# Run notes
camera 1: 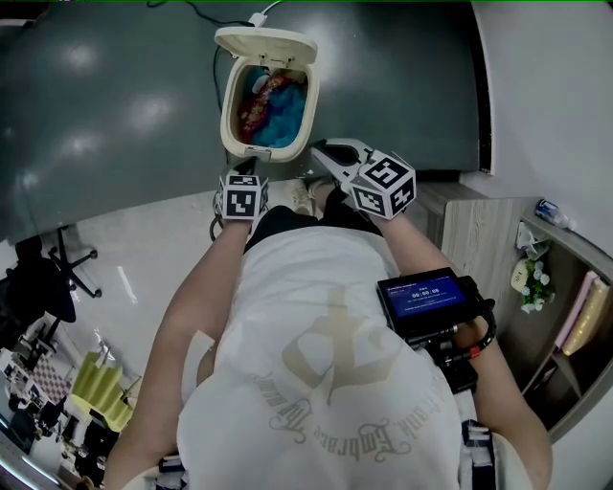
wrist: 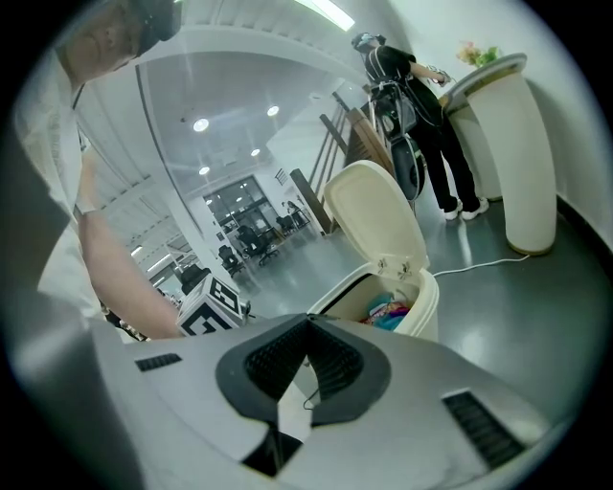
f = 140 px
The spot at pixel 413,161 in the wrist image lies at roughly 0.776 m from the camera.
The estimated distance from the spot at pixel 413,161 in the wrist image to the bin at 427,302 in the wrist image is 1.025 m.
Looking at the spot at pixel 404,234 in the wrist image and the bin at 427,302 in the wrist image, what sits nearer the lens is the bin at 427,302 in the wrist image.
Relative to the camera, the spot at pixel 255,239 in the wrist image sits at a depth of 3.610 m.
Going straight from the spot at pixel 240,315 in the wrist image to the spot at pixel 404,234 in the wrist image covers 0.303 m.
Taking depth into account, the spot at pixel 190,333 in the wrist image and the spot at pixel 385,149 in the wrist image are 1.907 m apart.
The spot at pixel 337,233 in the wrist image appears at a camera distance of 2.551 m.
